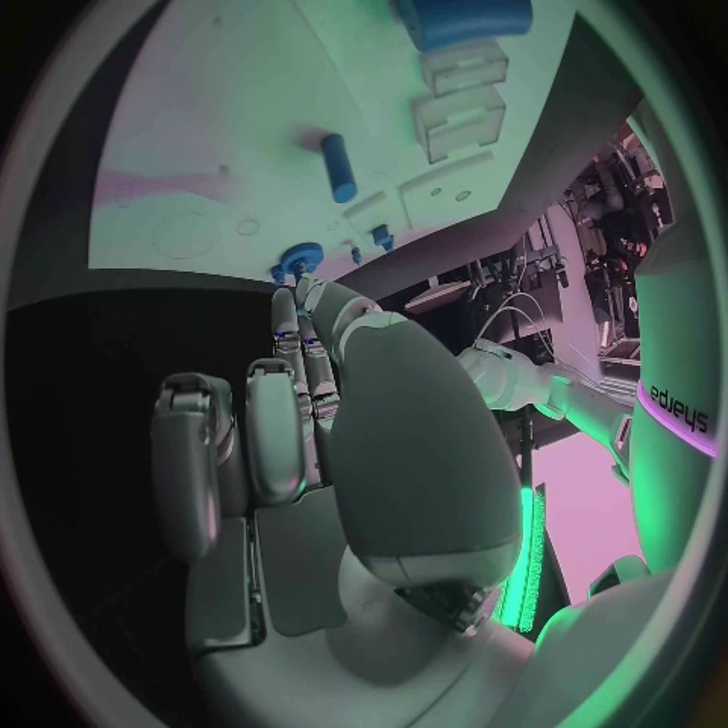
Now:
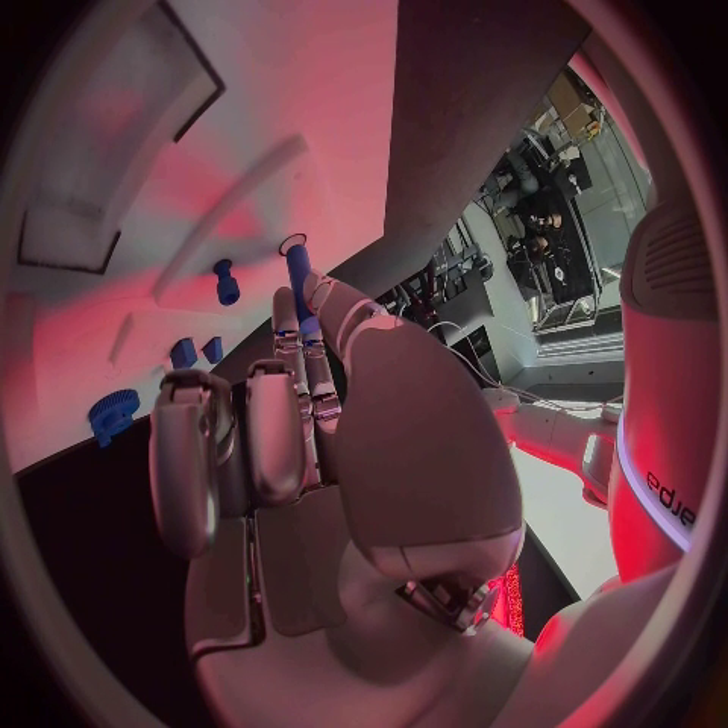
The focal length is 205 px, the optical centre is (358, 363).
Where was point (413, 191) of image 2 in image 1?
[519, 186]
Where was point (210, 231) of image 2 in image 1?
[443, 172]
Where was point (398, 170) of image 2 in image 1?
[515, 173]
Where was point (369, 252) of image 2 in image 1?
[482, 218]
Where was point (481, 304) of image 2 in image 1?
[553, 307]
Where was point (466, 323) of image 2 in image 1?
[536, 320]
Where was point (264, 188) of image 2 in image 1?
[470, 166]
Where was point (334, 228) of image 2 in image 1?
[477, 194]
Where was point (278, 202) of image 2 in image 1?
[469, 173]
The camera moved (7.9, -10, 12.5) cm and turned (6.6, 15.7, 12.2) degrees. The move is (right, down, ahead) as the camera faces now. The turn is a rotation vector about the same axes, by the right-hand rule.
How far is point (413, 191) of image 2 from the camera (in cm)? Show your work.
In image 1: (519, 186)
Lens distortion: too large to triangulate
Estimated depth ≈ 17.1 cm
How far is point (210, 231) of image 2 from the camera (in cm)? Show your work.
In image 1: (443, 172)
Lens distortion: too large to triangulate
Estimated depth ≈ 7.8 cm
